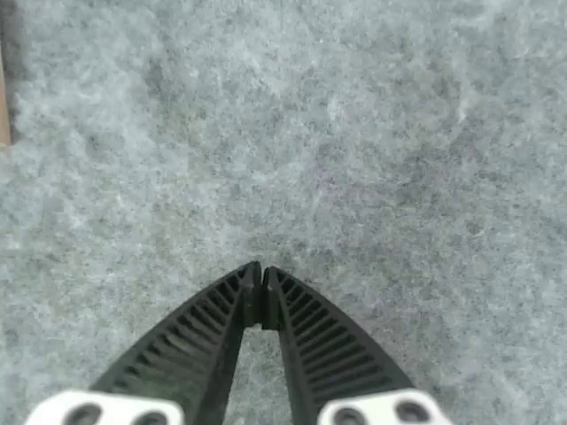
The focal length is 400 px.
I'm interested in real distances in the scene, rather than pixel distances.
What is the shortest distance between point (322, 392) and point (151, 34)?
12.6cm

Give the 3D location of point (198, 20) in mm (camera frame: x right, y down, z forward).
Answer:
(-33, -68, 141)

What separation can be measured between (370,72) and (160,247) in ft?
0.32

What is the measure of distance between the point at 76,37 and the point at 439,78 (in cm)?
12.9

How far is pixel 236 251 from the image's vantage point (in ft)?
0.44

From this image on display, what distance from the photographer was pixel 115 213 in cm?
13.2

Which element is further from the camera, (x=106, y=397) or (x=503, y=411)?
(x=503, y=411)

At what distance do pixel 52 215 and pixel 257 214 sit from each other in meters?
0.07

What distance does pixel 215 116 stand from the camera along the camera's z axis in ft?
0.46

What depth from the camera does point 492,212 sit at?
147 mm

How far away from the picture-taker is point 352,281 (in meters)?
0.14

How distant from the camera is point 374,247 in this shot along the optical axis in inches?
5.54

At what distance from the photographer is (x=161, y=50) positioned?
13.9 cm

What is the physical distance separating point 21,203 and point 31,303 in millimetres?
32

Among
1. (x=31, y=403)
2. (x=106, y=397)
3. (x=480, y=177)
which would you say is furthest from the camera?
(x=480, y=177)

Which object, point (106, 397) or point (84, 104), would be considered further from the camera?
point (84, 104)

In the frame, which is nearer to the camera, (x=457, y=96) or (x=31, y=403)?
(x=31, y=403)

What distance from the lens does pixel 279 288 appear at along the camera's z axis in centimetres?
11.7

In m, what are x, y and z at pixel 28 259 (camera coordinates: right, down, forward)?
(-0.084, 0.015, 0.128)

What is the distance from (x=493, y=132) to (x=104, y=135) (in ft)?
0.45

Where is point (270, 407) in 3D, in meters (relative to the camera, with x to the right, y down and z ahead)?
(-0.007, 0.064, 0.132)

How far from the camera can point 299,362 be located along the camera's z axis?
89 mm

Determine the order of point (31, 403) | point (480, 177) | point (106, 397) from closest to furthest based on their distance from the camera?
1. point (106, 397)
2. point (31, 403)
3. point (480, 177)
